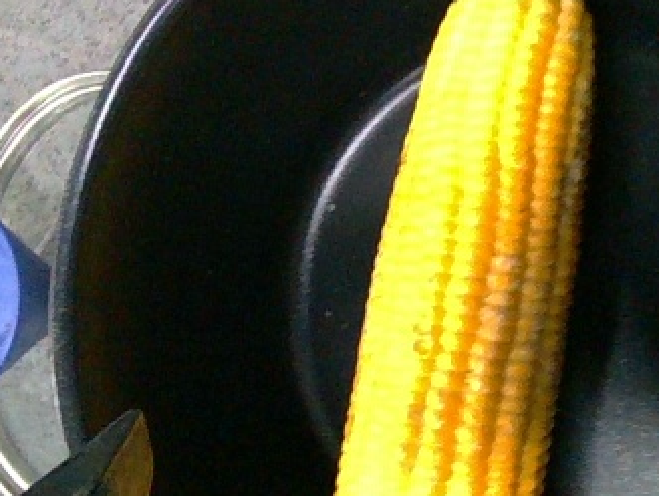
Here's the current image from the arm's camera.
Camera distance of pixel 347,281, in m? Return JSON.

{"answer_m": 0.244}

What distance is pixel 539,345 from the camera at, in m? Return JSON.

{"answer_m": 0.175}

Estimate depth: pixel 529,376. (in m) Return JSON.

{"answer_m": 0.175}

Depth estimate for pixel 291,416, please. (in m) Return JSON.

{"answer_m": 0.242}

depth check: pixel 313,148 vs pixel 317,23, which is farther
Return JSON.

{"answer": "pixel 313,148"}

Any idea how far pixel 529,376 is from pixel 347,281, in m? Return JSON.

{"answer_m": 0.081}

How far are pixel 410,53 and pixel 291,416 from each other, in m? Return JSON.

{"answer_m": 0.111}

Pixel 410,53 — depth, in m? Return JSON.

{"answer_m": 0.218}

